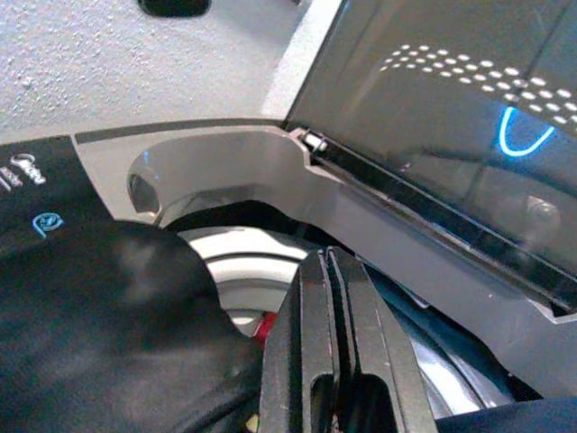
Could you tell me how far apart point (302, 388) and point (71, 172) really are, in cm? -> 23
Could you figure out which of point (91, 209) and point (306, 21) is farther away? -> point (306, 21)
Looking at this photo, what's the depth of point (71, 172), in cm? -> 24
How far into the scene is point (279, 125), counting from the camera, in cm? -> 45
